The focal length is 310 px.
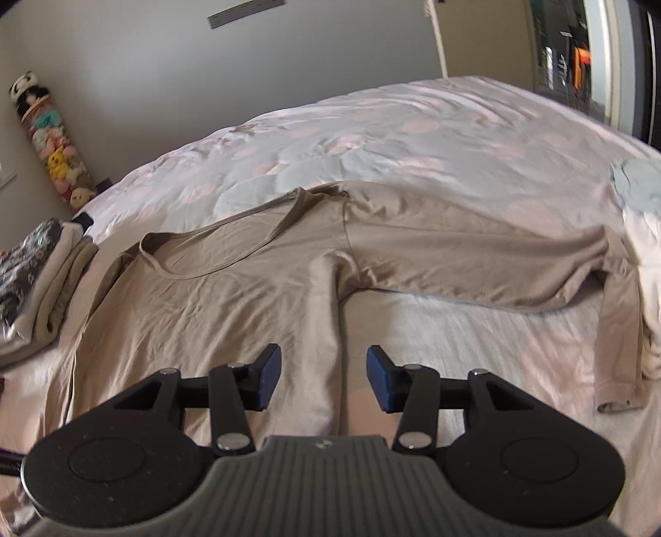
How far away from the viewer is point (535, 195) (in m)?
0.310

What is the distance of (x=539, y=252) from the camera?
0.786 feet

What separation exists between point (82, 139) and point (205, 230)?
1976 millimetres

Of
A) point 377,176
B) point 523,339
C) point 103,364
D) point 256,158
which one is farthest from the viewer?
point 256,158

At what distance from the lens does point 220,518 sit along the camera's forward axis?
0.035m

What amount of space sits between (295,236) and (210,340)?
0.508 ft

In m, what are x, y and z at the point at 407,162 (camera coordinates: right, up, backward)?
(0.122, 0.172, -0.429)

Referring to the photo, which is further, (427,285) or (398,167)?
(398,167)

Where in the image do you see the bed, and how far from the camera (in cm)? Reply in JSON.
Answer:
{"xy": [441, 158], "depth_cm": 41.6}

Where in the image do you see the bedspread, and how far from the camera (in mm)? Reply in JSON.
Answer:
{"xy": [413, 136], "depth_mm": 497}

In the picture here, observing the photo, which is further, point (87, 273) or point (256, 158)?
point (256, 158)

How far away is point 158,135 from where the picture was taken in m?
1.574

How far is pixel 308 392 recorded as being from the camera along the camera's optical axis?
0.218 meters

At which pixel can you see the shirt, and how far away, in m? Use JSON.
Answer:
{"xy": [215, 298], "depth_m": 0.321}

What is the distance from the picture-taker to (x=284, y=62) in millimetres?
1407

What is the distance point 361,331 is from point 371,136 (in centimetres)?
43.0

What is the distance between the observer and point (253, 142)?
0.734 meters

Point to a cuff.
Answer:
(616, 407)

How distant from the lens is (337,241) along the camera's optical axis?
1.106 ft

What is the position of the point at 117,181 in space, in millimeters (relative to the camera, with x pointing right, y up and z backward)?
(-1451, 674, -1723)

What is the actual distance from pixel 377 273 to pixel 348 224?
0.302ft
